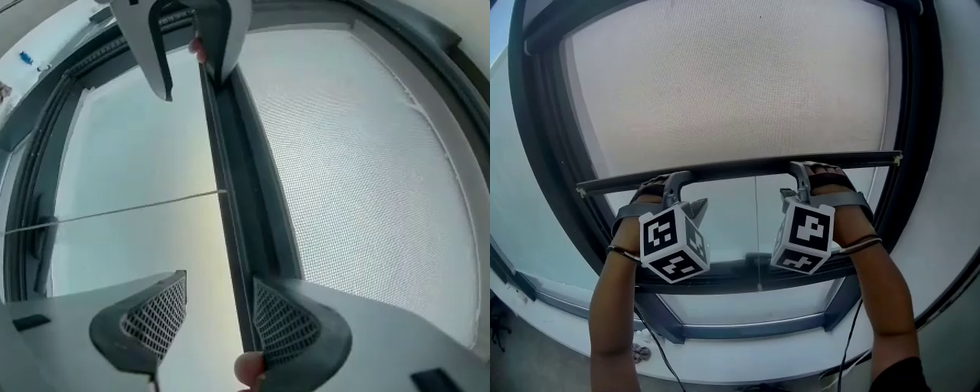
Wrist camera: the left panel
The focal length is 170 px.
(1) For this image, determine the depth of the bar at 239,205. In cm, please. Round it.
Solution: 12 centimetres
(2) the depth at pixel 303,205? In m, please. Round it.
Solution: 0.19 metres
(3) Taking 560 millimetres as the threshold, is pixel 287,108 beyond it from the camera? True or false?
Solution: false
